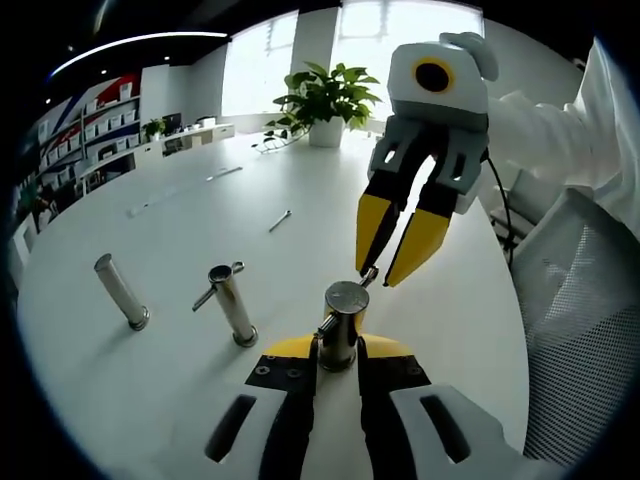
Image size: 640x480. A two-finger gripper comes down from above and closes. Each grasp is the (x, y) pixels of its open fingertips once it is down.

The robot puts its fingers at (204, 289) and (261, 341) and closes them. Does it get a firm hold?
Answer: Yes

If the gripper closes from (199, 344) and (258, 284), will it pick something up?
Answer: Yes

